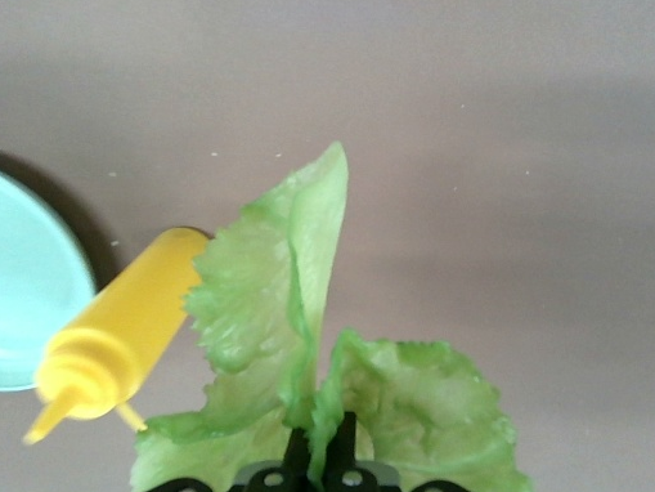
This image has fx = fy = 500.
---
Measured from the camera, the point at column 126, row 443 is 46.4 centimeters away.
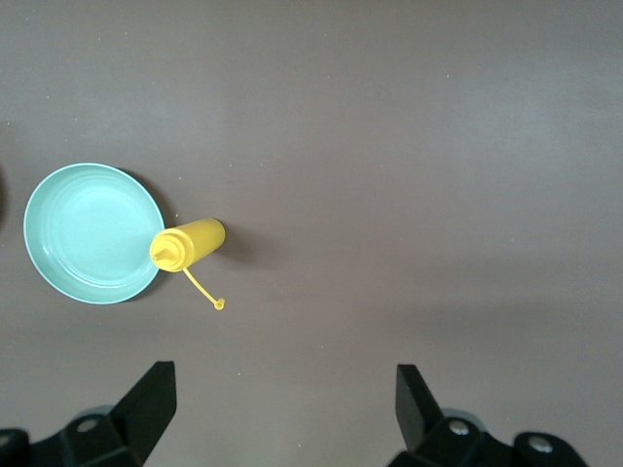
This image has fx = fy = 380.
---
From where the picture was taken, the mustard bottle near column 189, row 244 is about 39.9 centimeters away.
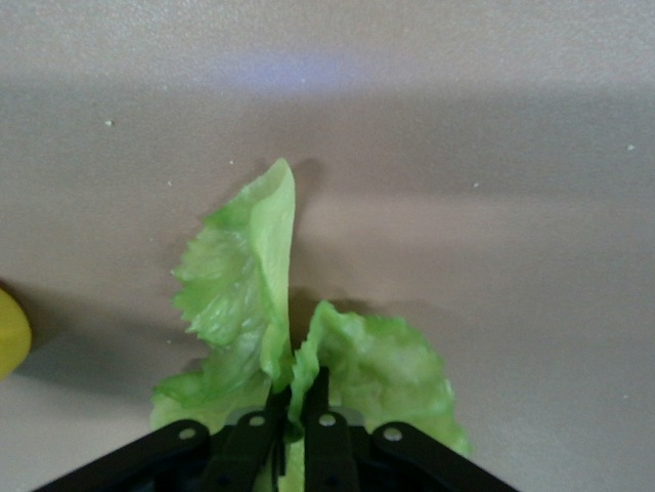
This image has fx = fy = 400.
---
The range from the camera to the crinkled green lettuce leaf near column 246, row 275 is 13.9 centimeters.
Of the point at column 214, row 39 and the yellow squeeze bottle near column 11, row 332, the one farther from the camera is the yellow squeeze bottle near column 11, row 332.
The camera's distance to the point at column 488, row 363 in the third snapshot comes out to 15.9 centimeters.
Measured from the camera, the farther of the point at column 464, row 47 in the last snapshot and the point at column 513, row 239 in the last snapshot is the point at column 513, row 239 in the last snapshot.
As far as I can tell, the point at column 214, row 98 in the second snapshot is 50.9 centimeters from the camera.
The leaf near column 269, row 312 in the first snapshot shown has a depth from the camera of 14.9 centimeters.
